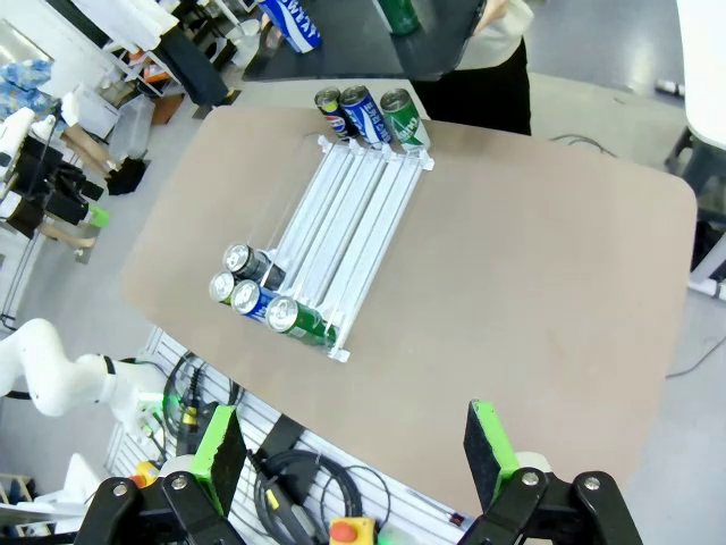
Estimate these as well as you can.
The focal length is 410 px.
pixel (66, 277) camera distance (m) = 2.82
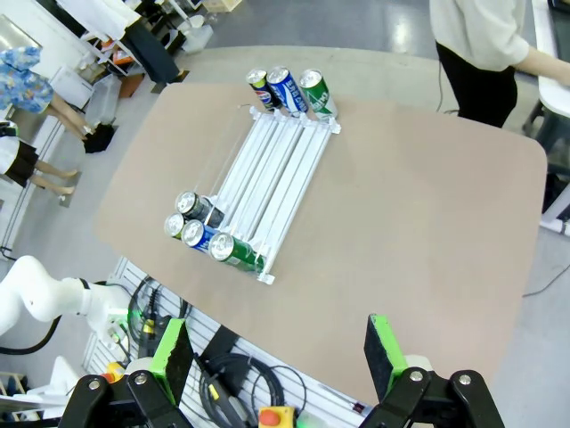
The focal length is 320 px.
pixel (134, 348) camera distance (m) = 0.89
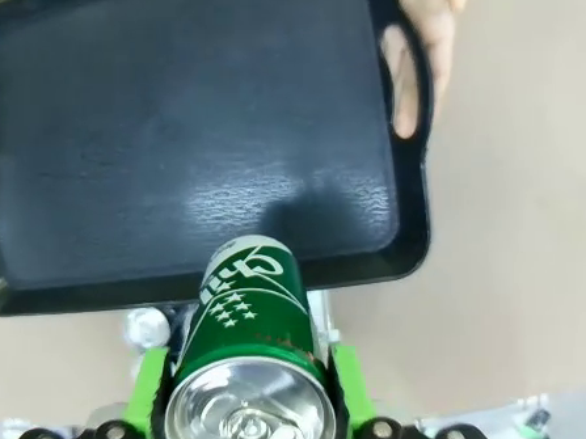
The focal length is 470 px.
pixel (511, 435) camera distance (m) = 0.72
